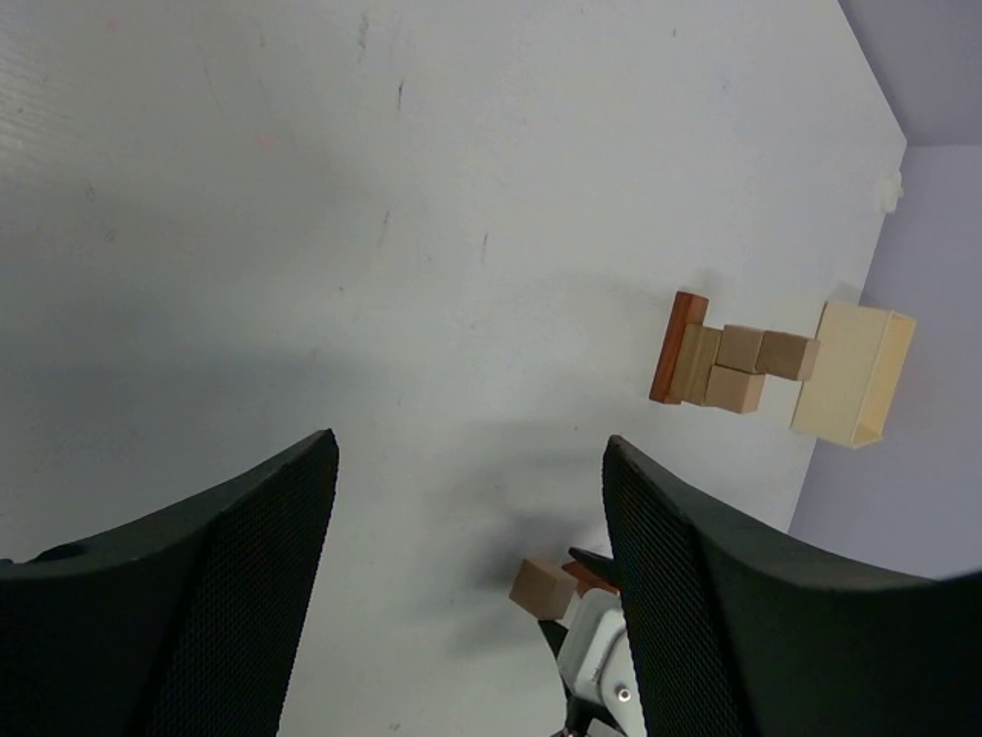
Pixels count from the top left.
How wide does the tan cube at (734,390) measure in cm?
Answer:
Around 3.7 centimetres.
How much distance separates the camera from the tan cube at (734,390) in cm?
Answer:
Around 43.6 centimetres.
